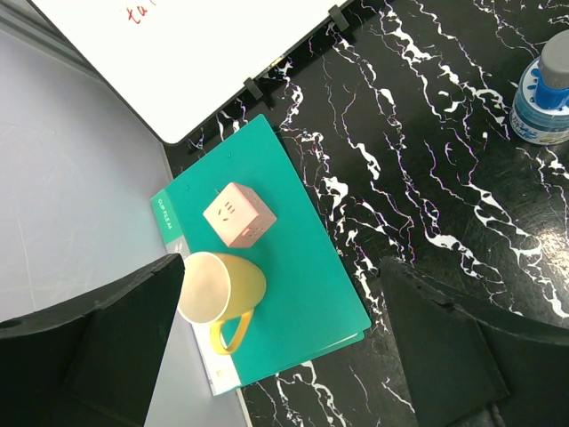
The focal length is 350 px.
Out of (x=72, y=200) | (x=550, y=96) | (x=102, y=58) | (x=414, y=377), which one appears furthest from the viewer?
(x=102, y=58)

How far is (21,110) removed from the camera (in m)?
0.437

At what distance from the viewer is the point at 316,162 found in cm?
45.9

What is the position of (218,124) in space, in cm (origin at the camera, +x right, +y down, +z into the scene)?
(-10.7, -14.6, 54.7)

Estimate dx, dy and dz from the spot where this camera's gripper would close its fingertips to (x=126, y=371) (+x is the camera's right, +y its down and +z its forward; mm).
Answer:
(-43, 25, -51)

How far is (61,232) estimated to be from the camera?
1.329ft

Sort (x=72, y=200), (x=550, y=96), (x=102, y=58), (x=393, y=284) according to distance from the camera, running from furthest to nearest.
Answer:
(x=102, y=58), (x=72, y=200), (x=550, y=96), (x=393, y=284)

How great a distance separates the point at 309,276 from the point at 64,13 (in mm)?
478

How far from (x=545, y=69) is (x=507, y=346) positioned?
0.261 metres

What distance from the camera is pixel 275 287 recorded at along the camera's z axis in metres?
0.457

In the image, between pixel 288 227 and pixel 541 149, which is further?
pixel 288 227

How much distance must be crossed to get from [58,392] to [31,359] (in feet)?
0.041

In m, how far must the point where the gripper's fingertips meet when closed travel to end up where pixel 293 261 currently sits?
0.304

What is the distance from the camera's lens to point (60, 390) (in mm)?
69

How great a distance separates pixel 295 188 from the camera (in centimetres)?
46.3

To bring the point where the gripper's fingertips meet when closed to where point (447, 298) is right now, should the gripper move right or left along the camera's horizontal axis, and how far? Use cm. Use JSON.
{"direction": "right", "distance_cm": 4.7}

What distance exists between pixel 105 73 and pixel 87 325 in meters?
0.525

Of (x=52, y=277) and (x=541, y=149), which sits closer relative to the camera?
(x=541, y=149)

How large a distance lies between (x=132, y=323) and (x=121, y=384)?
16 mm

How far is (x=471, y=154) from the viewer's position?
374 mm

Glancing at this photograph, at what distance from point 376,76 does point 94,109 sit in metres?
0.437

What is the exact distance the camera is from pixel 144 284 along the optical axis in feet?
0.357

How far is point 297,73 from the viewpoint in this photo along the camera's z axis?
0.491 m

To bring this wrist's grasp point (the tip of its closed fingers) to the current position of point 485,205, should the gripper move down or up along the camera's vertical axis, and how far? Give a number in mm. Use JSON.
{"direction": "up", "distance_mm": 32}

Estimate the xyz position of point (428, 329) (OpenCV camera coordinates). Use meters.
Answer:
(0.042, 0.033, 0.101)

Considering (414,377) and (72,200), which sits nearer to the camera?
(414,377)

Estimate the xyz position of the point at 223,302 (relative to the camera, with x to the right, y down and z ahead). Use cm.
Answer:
(-7.2, 9.9, 40.2)
